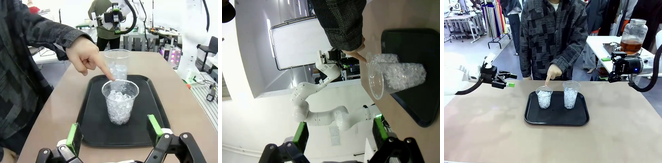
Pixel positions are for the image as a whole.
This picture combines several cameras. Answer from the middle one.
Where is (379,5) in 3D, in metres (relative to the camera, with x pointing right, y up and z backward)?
(0.206, 0.339, -0.408)

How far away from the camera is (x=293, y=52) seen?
90.55 inches

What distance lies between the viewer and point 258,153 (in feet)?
7.656

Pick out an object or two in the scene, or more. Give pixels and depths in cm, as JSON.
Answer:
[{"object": "cups", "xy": [399, 76], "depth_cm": 24.2}]

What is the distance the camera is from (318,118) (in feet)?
2.827

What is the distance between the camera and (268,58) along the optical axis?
8.956ft

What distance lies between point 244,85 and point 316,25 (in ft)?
5.889

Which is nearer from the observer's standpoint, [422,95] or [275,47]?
[422,95]

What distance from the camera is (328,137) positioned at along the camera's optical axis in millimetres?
2377

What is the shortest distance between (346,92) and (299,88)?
1198 mm

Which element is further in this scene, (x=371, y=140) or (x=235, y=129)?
(x=235, y=129)

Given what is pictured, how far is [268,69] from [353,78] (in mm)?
2180

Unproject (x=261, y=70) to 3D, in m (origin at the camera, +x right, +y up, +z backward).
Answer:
(-1.561, 0.335, -2.422)

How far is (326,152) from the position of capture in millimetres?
2540

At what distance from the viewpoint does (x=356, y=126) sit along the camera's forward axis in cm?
230.3

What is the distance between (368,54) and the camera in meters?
0.419

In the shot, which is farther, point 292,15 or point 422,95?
point 292,15

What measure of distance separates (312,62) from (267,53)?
1339 mm
